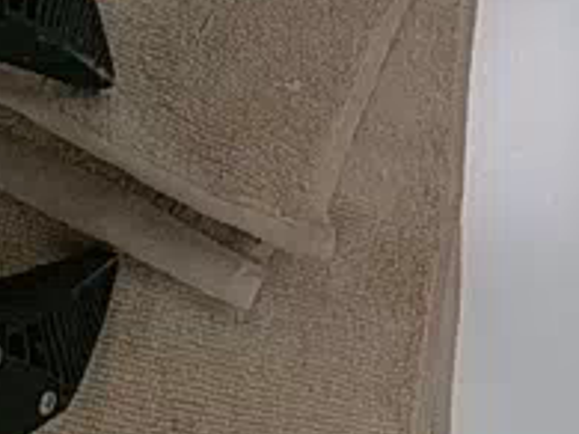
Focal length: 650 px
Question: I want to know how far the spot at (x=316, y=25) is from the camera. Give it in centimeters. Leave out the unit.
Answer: 24.0

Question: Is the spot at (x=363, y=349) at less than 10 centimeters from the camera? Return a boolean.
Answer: False

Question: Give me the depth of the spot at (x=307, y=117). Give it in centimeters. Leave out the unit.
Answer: 23.1

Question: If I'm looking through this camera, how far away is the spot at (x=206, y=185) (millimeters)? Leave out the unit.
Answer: 209

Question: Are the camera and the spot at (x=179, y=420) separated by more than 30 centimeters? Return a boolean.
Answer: False

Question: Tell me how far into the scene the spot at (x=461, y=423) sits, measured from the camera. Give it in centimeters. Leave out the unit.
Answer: 24.1

